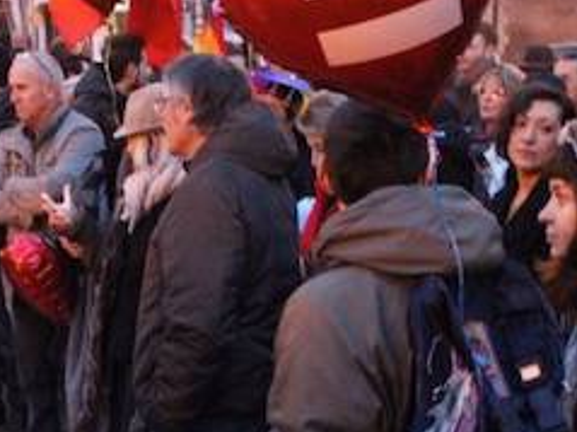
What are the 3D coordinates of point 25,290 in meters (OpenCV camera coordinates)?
(-1.18, 0.34, 5.52)

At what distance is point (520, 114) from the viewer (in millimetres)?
5144

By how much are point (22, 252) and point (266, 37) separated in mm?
2902

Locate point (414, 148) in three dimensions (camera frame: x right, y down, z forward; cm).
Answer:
(27, -14, 271)

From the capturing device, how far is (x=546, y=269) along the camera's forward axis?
135 inches

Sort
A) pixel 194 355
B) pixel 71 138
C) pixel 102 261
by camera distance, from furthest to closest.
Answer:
pixel 71 138, pixel 102 261, pixel 194 355

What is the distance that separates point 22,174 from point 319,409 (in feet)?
13.6

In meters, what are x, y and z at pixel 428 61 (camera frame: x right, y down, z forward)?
(0.31, -0.34, 2.76)

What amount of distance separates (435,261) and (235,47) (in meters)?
8.51

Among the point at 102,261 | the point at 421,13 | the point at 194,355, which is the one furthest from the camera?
the point at 102,261

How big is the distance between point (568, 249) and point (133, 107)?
2088 millimetres

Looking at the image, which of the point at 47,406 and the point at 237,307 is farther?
the point at 47,406

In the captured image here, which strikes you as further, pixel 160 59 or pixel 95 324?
pixel 160 59

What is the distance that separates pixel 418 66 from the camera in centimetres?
274

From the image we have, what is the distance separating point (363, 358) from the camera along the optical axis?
2.49 m

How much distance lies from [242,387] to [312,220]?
3.37 feet

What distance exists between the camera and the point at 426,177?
2.75m

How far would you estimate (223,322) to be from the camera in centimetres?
357

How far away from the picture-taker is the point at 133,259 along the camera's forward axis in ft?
14.7

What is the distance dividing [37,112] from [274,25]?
3.65 metres

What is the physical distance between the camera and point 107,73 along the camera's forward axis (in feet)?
25.1

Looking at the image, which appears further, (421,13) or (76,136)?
(76,136)

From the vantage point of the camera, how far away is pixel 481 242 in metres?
2.62
